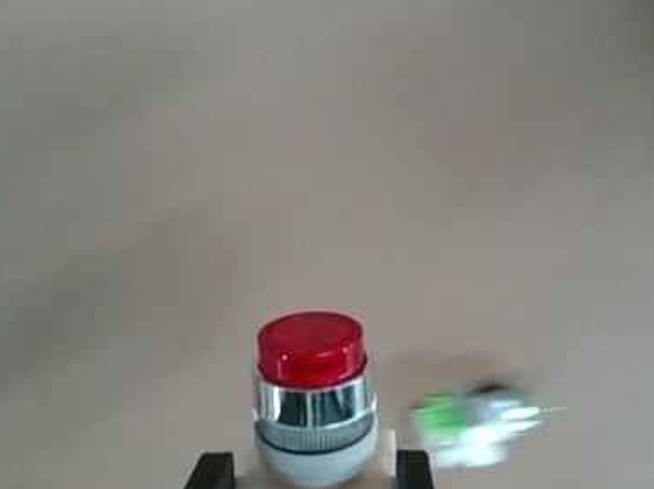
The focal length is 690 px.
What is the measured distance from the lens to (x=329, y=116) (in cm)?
32.4

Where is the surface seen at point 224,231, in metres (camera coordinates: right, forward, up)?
(-0.049, 0.337, 0.007)

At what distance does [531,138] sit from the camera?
0.35 meters

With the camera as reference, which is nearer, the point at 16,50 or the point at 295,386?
the point at 295,386

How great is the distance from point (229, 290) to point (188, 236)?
36mm

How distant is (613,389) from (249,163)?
286mm

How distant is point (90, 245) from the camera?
32.5 cm

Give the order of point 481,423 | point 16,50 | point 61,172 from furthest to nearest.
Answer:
point 481,423 > point 61,172 > point 16,50

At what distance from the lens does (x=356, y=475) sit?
0.15m

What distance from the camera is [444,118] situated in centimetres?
33.7

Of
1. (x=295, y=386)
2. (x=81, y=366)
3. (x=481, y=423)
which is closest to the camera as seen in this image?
(x=295, y=386)

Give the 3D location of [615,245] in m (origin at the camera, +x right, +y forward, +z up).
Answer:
(0.167, 0.394, 0.000)

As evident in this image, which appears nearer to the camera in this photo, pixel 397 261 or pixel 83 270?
pixel 83 270

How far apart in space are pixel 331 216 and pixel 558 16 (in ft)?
0.48

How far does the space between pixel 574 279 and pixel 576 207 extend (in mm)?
46

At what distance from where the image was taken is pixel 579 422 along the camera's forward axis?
450 millimetres

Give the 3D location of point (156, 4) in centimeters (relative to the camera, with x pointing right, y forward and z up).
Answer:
(-7.0, 28.7, 10.0)

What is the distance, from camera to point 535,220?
37.4cm

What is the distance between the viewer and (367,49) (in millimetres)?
314

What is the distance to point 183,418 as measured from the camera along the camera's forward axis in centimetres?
37.9

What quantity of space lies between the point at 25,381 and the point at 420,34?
0.835ft

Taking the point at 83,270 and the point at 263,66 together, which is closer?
the point at 263,66

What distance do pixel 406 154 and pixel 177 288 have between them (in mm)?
131
